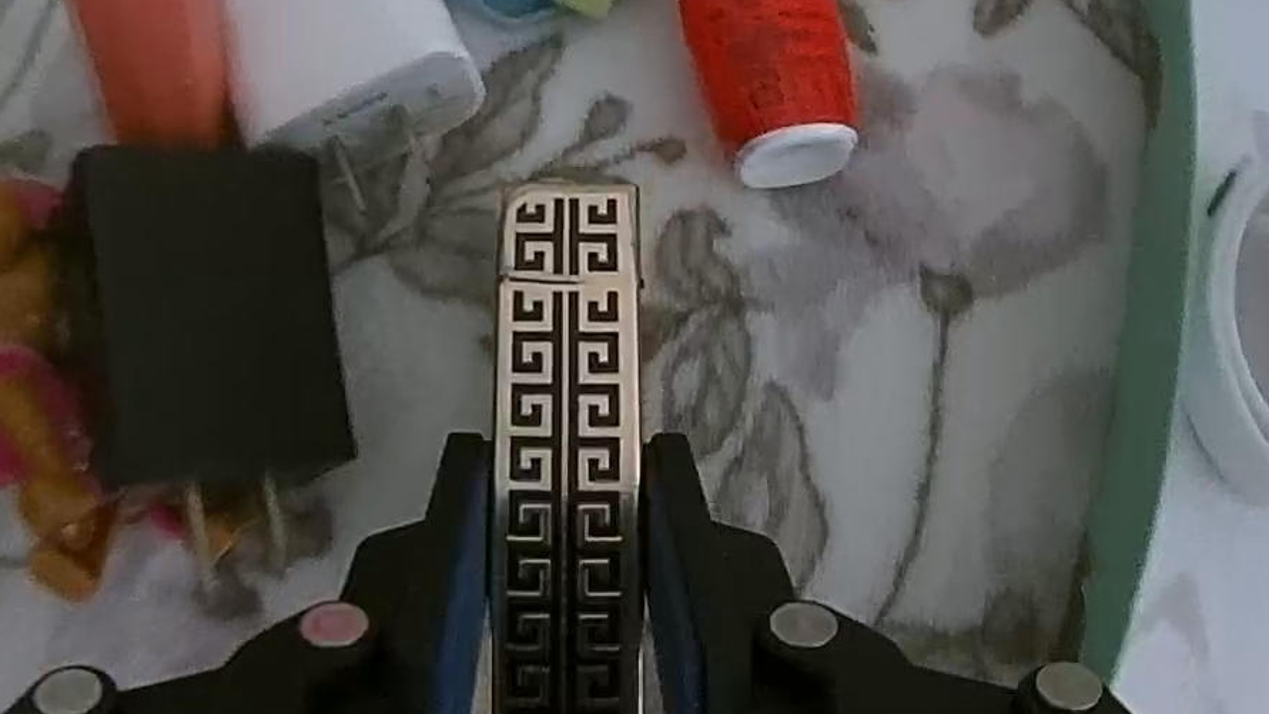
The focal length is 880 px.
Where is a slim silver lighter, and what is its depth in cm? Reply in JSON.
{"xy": [571, 324], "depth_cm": 11.9}
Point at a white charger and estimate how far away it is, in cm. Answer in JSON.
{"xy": [347, 29], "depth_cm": 14.2}
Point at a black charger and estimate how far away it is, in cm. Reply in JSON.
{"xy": [203, 309], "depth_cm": 12.0}
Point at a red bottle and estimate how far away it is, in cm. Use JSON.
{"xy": [766, 0], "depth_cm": 14.1}
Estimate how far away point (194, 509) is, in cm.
11.6
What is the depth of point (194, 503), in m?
0.12
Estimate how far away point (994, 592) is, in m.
0.12
